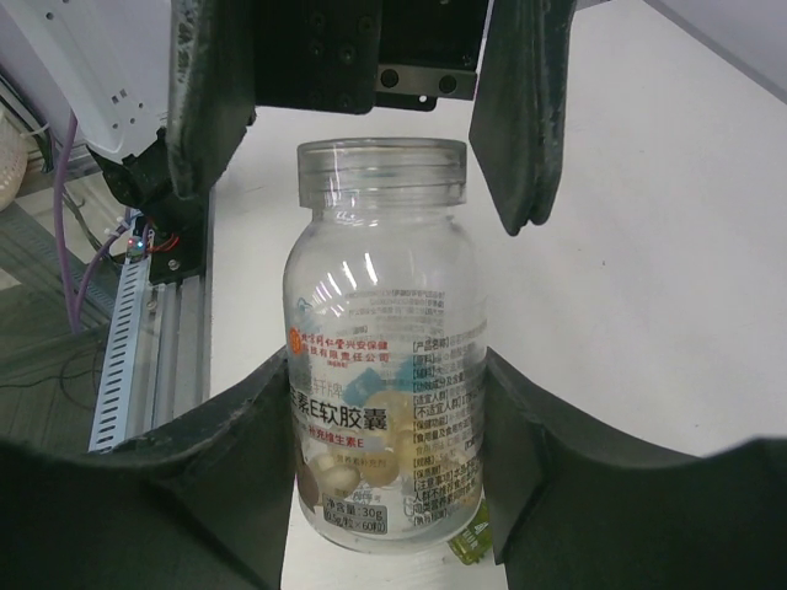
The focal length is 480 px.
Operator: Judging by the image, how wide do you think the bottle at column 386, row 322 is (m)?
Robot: 0.046
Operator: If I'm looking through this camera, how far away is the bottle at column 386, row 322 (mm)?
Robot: 99
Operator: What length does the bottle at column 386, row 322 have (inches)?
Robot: 3.5
